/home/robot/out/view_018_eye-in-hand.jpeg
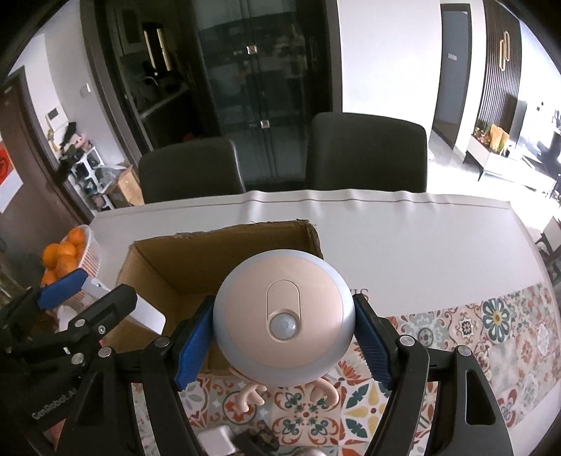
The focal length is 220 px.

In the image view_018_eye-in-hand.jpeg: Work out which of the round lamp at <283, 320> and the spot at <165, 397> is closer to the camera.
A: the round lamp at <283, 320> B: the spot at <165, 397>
B: the spot at <165, 397>
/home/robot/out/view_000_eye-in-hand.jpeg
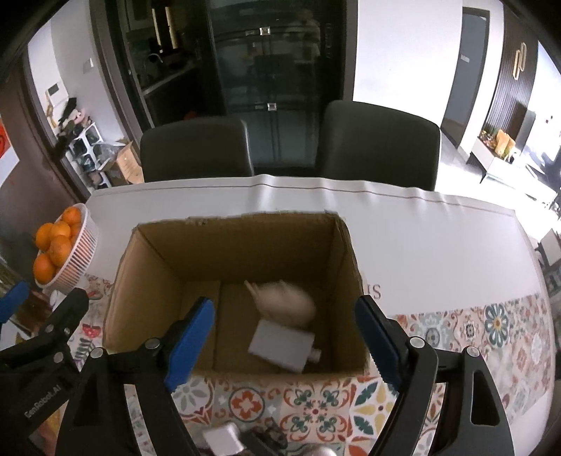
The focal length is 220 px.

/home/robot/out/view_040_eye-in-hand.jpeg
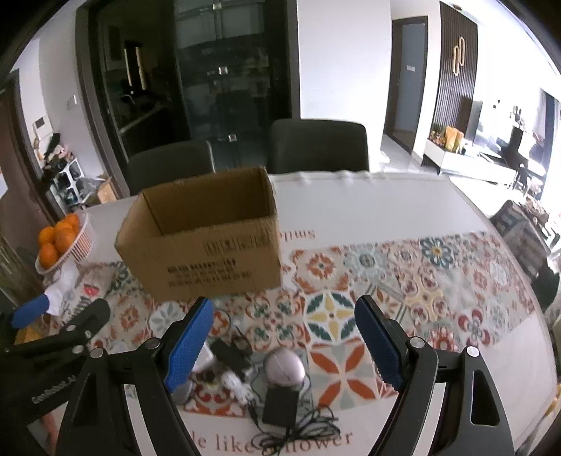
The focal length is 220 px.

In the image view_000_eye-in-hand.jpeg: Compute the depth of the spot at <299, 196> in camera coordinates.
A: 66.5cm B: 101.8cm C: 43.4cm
C: 43.4cm
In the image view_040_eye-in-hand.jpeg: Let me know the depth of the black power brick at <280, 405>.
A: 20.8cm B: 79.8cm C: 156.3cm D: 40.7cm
A: 20.8cm
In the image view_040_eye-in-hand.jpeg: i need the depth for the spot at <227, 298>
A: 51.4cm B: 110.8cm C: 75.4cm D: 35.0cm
D: 35.0cm
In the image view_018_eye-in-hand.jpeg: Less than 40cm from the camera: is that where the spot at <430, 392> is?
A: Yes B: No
A: Yes
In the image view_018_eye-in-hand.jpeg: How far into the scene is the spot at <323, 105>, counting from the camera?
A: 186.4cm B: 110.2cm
B: 110.2cm
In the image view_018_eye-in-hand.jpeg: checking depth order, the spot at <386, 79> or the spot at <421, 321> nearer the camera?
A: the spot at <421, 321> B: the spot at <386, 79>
A: the spot at <421, 321>
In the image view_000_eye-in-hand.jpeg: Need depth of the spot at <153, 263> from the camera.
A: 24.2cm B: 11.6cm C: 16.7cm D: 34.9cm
A: 24.2cm
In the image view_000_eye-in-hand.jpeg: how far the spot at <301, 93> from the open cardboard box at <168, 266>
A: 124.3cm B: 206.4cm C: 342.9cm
A: 124.3cm
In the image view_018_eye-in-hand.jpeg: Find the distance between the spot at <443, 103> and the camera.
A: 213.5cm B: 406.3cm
A: 213.5cm
